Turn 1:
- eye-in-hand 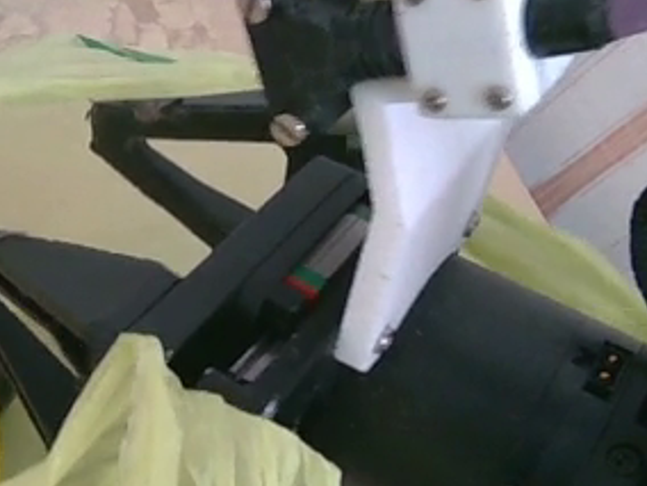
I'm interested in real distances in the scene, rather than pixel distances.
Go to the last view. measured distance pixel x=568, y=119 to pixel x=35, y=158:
526 millimeters
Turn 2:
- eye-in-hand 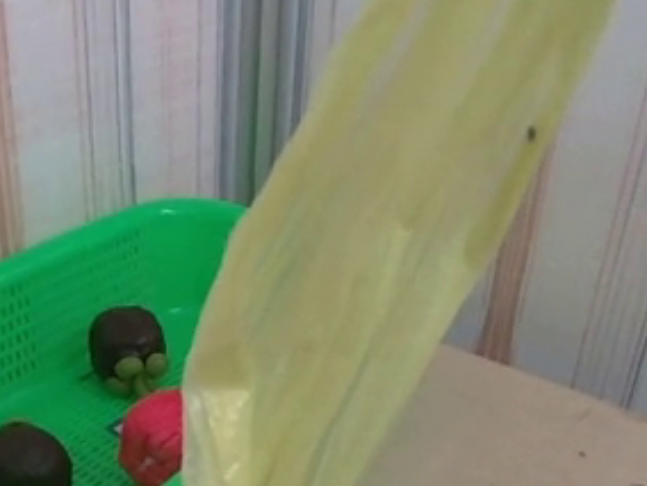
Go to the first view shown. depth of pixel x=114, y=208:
546 millimeters
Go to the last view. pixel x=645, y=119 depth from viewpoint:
691 millimeters
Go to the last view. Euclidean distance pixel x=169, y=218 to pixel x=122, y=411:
182 millimeters
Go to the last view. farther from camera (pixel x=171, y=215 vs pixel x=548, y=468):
pixel x=171, y=215
